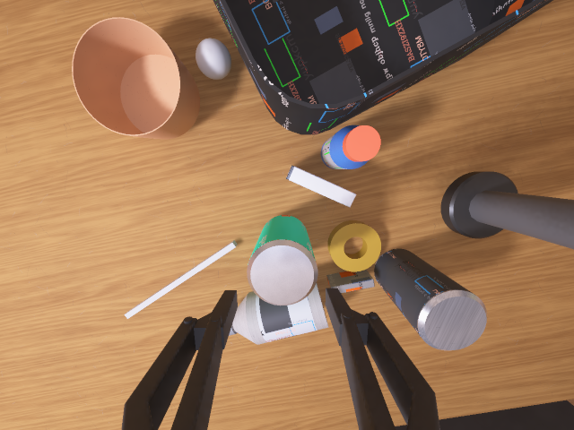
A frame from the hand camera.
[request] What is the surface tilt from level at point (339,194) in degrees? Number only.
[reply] 0
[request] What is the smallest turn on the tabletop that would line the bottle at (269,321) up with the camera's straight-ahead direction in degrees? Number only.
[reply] 72
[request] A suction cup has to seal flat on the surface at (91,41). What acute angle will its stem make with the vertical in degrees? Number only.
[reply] 88
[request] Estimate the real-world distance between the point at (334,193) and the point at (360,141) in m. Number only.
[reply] 0.07
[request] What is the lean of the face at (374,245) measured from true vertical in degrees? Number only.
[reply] 90
